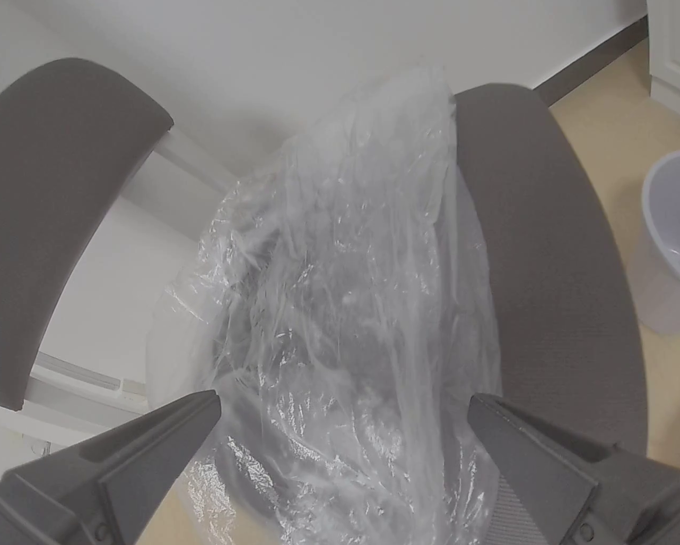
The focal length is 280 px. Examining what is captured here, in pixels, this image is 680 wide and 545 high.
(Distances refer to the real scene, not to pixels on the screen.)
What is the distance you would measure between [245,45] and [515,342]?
1.950 feet

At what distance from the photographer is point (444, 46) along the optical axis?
1.541ft

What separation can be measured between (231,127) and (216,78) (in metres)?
0.10

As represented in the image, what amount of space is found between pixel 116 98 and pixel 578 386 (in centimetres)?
48.2

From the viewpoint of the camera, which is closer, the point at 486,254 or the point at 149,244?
the point at 486,254

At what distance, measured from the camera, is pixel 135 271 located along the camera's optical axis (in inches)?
14.50

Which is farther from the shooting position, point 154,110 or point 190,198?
point 190,198

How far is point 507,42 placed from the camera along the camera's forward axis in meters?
0.47

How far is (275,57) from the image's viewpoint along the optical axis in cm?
43.0

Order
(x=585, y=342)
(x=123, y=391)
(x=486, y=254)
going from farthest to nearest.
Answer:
1. (x=123, y=391)
2. (x=486, y=254)
3. (x=585, y=342)

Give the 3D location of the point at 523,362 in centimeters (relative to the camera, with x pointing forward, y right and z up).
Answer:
(11.3, 8.8, -4.3)

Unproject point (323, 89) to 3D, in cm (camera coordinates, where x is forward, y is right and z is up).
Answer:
(49.9, -3.5, 37.8)

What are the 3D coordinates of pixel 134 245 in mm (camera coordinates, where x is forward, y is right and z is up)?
(336, -295, 37)

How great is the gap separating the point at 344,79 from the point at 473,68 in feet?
1.05

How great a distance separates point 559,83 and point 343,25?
2.162ft

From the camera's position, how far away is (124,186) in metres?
0.27

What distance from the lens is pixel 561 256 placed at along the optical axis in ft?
0.40

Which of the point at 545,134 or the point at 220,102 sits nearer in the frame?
the point at 545,134

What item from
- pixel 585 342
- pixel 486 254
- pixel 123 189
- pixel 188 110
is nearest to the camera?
pixel 585 342

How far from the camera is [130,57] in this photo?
1.122 feet

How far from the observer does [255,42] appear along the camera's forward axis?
40.0 centimetres

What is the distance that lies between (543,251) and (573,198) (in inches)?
1.69

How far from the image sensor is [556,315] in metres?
0.11
